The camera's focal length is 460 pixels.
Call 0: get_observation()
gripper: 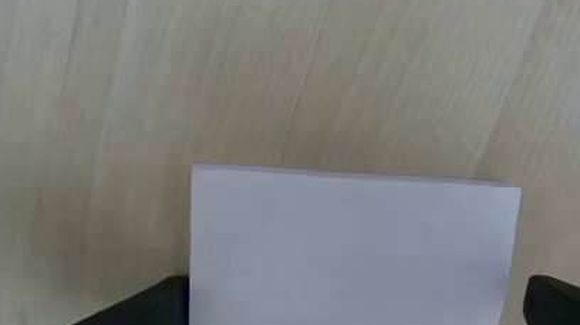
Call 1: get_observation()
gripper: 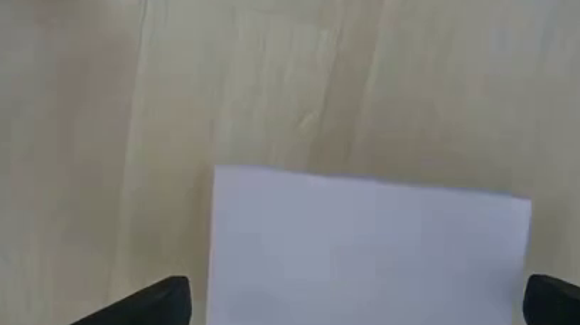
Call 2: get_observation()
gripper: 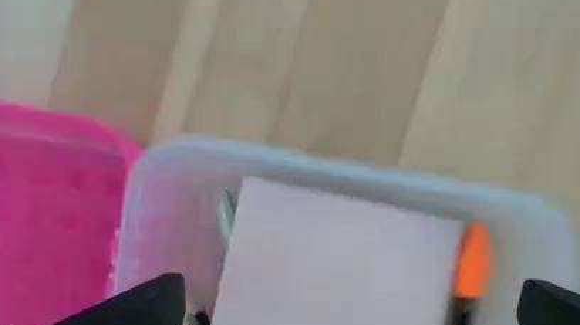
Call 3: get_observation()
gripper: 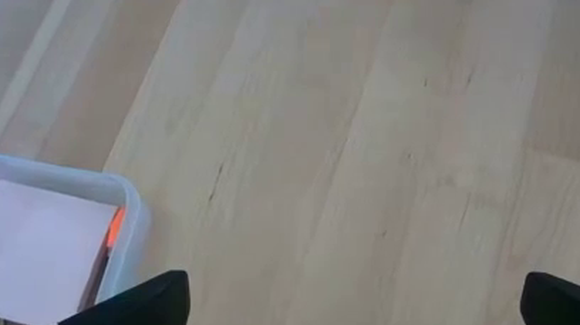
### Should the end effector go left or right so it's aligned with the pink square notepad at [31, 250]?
left

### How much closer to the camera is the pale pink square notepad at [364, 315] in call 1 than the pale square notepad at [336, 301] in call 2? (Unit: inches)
1.8

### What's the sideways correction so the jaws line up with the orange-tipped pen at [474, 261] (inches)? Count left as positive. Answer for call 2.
-1.7

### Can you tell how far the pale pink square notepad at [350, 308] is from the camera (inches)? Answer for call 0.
3.9

